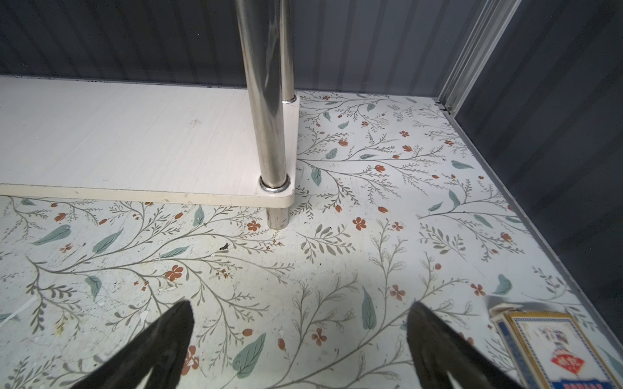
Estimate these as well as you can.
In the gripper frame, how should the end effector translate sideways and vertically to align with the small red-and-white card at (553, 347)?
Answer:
205 mm to the right; 98 mm down
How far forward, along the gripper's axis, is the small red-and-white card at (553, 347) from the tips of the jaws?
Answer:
46 mm
